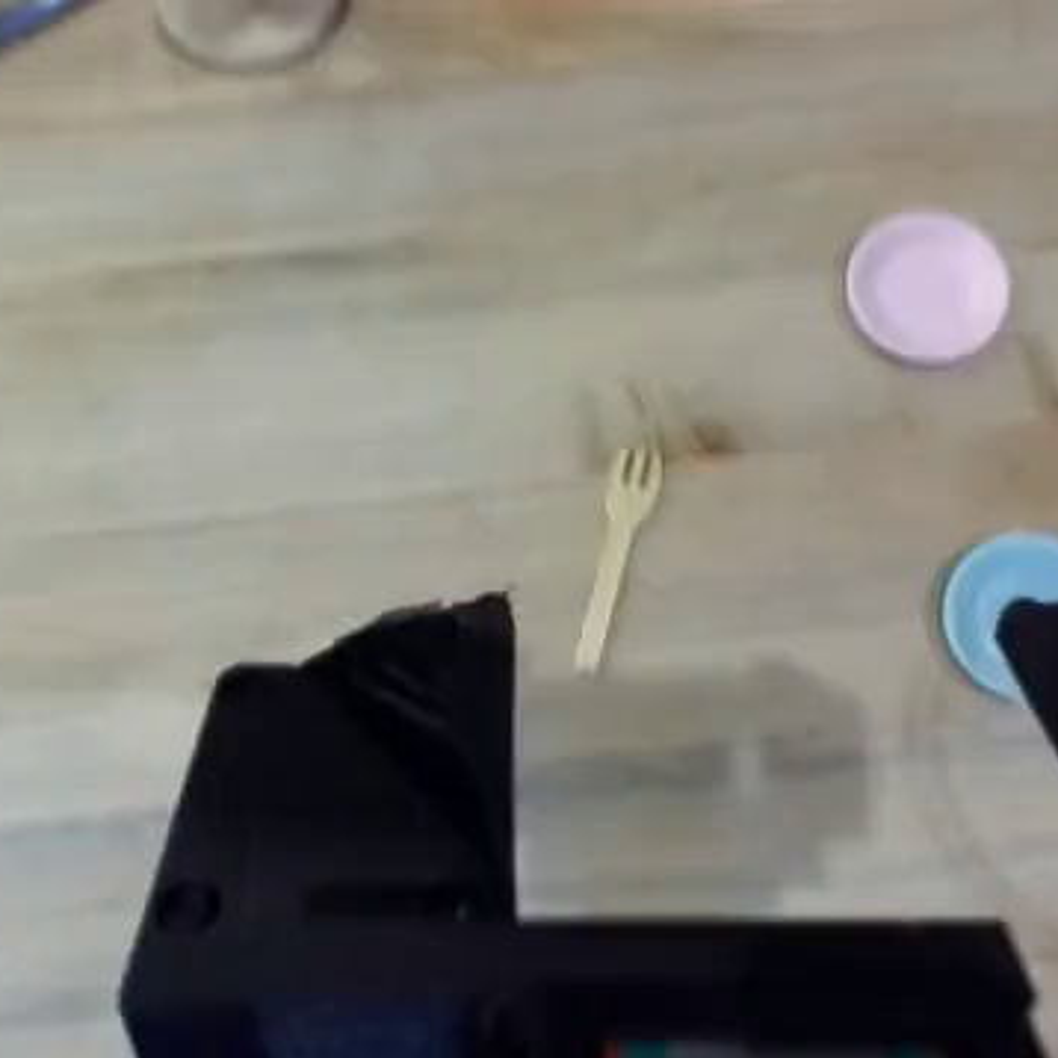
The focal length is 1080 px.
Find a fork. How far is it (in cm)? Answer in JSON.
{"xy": [636, 462], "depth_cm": 52.5}
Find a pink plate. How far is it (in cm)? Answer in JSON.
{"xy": [926, 276], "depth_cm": 53.7}
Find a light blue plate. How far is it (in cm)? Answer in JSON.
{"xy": [1032, 565], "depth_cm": 50.7}
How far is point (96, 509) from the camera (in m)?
0.53
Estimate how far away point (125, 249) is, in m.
0.55
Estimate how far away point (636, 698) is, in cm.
50.5
